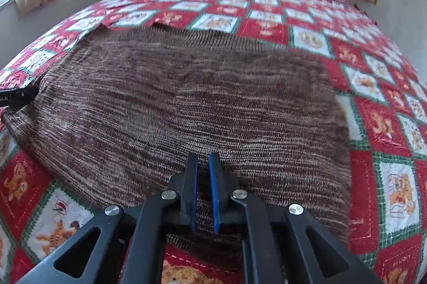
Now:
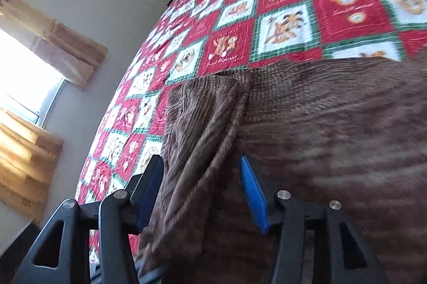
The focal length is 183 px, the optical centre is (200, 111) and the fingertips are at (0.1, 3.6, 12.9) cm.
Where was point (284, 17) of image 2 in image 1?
[219, 18]
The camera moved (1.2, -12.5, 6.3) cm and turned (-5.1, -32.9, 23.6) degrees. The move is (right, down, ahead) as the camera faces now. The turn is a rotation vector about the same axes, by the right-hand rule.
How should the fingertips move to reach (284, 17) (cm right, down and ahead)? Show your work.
Same point in image 1: (219, 18)
Lens distortion: significant, but it mostly cancels in the depth
Without the rotation = (219, 18) rotated by (5.1, 32.9, -23.6) degrees = (288, -49)
Parallax in y = -49 - 17 = -66 px
Pixels from centre = -49 - 111 = -160 px
Depth = (focal length × move down - pixels from centre × move ahead) / parallax = (183 × (-12.5) - (-160) × 6.3) / (-66) = (-2287.5 - (-1008)) / (-66) = -1279.5 / (-66) = 19.4 cm
Right of the camera ≈ 10.7 cm
Down from the camera ≈ -12.1 cm
From the fingertips = (right, down, depth) - fingertips = (10.7, -12.1, 19.4) - (0.1, 3.6, 12.9) = (10.6, -15.7, 6.5) cm
Between the fingers? no
